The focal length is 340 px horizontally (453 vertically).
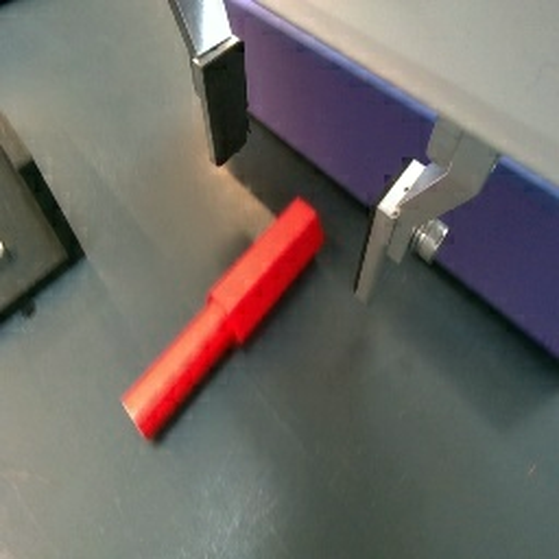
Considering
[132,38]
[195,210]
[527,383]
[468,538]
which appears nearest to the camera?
[468,538]

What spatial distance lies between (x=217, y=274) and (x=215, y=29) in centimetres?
8.2

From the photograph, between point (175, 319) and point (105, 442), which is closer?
point (105, 442)

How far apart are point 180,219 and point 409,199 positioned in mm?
125

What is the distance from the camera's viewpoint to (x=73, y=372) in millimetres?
147

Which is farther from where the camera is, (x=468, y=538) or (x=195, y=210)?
(x=195, y=210)

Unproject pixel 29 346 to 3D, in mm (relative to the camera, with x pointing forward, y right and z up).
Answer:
(153, -111, -23)

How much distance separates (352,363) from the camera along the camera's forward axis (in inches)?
5.72

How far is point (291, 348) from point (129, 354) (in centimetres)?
7.1

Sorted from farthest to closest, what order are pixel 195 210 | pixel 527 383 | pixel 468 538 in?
pixel 195 210 > pixel 527 383 > pixel 468 538

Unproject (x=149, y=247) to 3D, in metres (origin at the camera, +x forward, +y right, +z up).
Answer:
(0.177, -0.064, 0.012)

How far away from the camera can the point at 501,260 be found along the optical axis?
138 millimetres

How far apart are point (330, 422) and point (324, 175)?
108 millimetres

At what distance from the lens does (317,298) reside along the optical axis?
0.161 meters

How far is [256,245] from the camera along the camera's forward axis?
5.90 inches

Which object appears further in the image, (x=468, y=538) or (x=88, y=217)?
(x=88, y=217)

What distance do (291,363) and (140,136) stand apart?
0.500 feet

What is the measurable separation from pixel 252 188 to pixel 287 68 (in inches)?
2.00

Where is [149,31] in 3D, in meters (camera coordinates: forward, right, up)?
(0.281, -0.103, 0.155)

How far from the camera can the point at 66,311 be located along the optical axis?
161mm

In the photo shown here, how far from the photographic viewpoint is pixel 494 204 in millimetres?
129

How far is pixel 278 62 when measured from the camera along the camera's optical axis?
18.0 centimetres

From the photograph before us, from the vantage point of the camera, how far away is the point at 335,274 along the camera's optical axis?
0.546 feet
